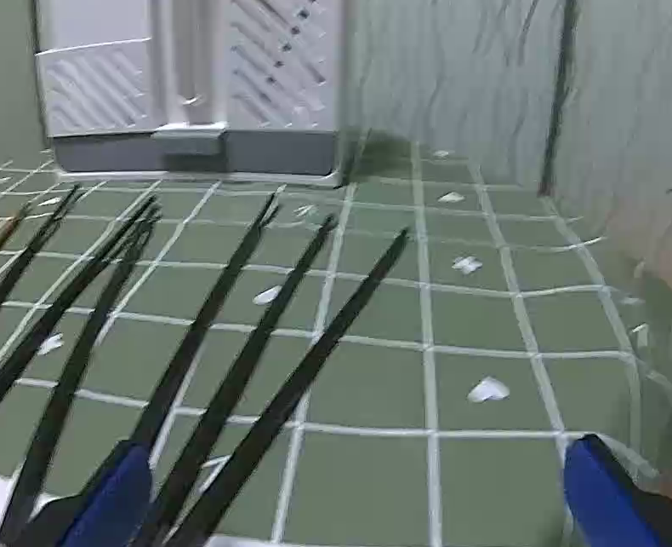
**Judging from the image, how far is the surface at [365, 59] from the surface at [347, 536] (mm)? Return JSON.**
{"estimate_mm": 627}

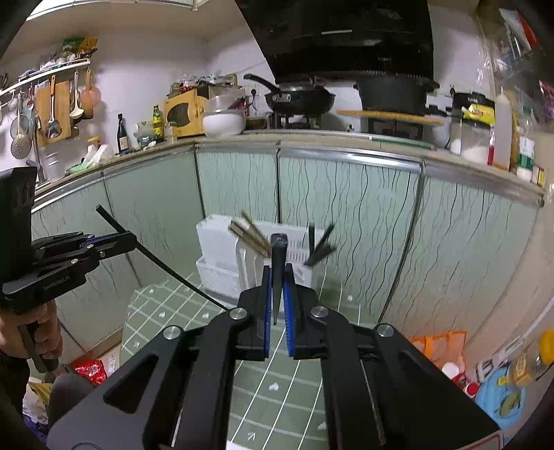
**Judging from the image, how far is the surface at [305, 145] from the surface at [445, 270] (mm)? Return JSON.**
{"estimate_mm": 576}

